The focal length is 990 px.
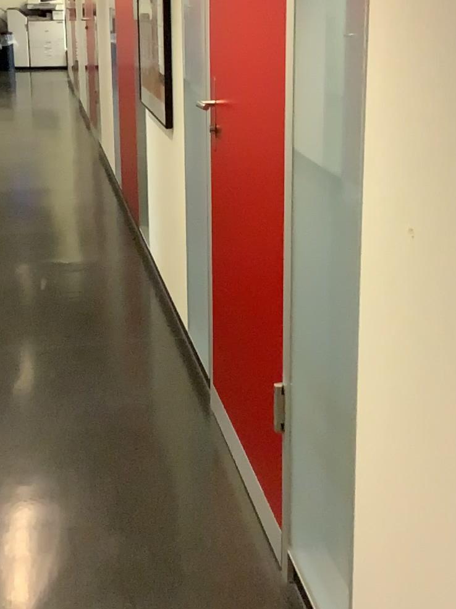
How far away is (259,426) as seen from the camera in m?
2.77

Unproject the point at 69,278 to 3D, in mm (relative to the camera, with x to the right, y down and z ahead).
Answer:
(-782, -130, 4864)

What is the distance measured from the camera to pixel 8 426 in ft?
10.7

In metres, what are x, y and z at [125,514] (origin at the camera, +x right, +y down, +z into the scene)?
(-0.28, 0.57, 2.76)

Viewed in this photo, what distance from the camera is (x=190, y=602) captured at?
239 centimetres

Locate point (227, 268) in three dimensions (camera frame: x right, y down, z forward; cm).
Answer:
(0, -11, 294)

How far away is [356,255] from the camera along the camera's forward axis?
5.74 feet

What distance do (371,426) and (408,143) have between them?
20.8 inches

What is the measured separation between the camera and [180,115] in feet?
11.6

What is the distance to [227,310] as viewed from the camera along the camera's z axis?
2975 mm

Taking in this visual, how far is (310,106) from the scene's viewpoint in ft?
6.64

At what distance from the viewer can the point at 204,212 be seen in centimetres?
313

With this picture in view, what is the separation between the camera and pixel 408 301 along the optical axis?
60.2 inches
